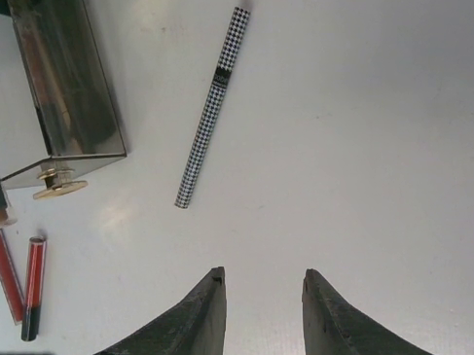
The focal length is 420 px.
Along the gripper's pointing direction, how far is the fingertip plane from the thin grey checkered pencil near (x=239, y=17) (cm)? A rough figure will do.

17

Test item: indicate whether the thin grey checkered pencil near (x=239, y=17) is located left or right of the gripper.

left

